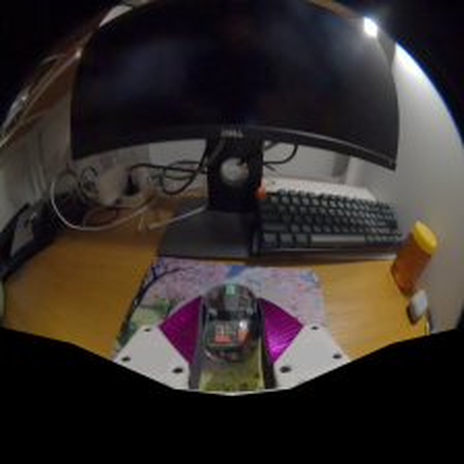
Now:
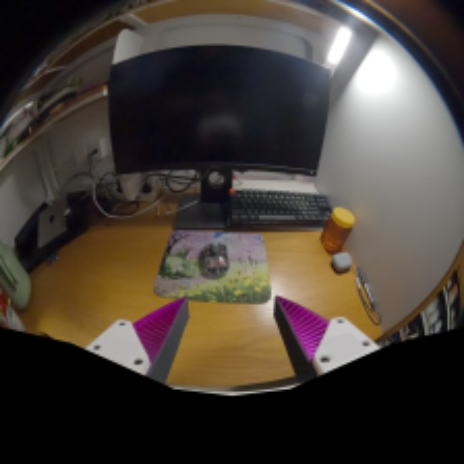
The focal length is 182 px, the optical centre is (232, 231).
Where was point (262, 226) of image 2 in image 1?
[314, 255]
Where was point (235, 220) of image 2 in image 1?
[269, 244]
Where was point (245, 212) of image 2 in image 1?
[288, 229]
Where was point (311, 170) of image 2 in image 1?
[390, 159]
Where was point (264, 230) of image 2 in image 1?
[316, 262]
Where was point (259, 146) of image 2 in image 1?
[318, 101]
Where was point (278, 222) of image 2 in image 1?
[341, 248]
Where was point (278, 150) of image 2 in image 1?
[348, 114]
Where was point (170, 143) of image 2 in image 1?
[148, 94]
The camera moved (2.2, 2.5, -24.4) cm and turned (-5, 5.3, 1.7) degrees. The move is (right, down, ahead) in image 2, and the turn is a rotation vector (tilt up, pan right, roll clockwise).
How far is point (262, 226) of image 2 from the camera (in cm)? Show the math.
Same point in image 1: (314, 255)
Lens distortion: too large to triangulate
Estimated depth ≈ 52.9 cm
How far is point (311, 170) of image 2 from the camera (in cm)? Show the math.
Same point in image 1: (390, 159)
Lens distortion: too large to triangulate
Estimated depth ≈ 44.5 cm
